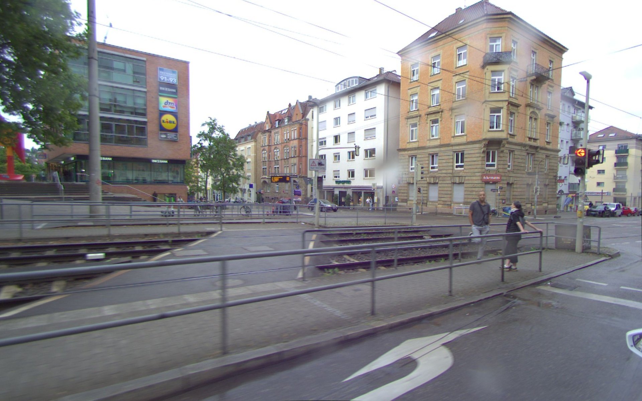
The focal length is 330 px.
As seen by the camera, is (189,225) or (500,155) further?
(500,155)

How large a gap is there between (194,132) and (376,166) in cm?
2702

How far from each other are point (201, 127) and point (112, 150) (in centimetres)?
1413

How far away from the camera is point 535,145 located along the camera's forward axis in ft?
124

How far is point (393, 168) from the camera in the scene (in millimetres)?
46973

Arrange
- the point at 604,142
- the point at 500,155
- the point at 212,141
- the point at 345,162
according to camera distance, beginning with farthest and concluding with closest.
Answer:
the point at 604,142, the point at 345,162, the point at 212,141, the point at 500,155

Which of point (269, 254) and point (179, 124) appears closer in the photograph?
point (269, 254)

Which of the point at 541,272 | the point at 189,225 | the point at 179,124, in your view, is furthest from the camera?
the point at 179,124

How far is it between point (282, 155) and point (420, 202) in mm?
36220

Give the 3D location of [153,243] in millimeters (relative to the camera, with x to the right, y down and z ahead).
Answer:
(-5025, 1163, 9725)

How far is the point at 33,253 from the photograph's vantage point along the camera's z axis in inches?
315

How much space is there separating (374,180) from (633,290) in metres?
40.2

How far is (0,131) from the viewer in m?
17.5

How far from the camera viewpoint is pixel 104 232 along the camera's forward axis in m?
10.0

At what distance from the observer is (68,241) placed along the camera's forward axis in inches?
341

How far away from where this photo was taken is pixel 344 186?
52.1 m

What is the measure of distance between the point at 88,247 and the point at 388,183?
41.0 meters

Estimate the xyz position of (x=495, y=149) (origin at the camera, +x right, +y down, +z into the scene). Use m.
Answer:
(17.75, -5.33, 33.91)

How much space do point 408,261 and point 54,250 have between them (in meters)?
9.18

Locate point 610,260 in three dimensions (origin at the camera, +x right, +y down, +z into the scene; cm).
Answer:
(805, 154, 924)

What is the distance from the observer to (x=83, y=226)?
1137cm

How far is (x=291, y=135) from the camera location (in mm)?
64198

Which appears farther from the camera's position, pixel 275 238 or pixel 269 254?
pixel 275 238
